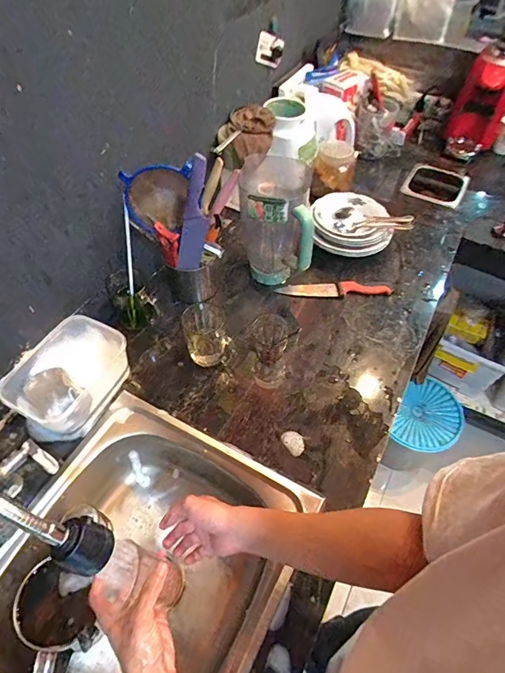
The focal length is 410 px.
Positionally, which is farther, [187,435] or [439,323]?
[439,323]

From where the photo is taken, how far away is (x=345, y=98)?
111.9cm

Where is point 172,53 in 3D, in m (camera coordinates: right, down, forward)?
(-0.141, -0.498, 0.711)

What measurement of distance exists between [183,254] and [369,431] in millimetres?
474

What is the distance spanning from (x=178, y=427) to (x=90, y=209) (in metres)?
0.41

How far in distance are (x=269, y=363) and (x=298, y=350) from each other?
0.216 feet

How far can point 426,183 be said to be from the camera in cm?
119.2

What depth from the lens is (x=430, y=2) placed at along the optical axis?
3.302ft

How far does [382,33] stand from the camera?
124.0cm

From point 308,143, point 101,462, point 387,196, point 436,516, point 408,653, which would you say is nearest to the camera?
point 408,653

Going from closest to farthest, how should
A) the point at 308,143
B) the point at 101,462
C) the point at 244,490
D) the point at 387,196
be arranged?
the point at 244,490 → the point at 101,462 → the point at 308,143 → the point at 387,196

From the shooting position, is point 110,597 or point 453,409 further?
point 453,409

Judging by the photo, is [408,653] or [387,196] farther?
[387,196]

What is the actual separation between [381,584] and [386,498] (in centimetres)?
111.9

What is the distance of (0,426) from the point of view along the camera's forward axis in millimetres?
709

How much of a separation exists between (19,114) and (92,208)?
18.9cm

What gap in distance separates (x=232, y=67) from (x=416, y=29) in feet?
2.11

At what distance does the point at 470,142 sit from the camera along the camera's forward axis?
4.025 ft

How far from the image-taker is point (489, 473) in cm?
38.3

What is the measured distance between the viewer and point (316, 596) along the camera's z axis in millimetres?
559

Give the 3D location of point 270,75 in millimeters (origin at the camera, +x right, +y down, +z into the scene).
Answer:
(45, -663, 1029)

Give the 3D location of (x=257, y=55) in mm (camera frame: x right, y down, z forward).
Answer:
(11, -665, 958)

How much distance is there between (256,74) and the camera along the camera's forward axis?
0.99 m
